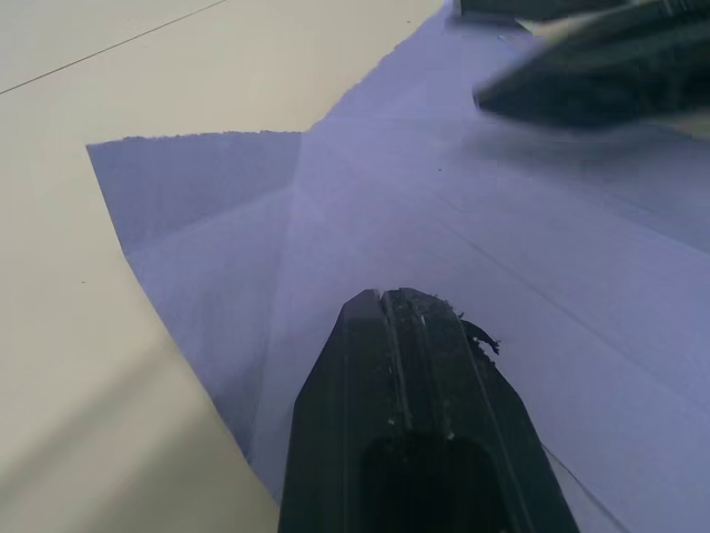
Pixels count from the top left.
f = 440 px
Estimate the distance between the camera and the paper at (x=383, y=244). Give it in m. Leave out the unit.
0.116

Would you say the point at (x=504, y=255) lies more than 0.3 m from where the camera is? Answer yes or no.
No

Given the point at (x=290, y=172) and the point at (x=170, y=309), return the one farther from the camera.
point at (x=290, y=172)

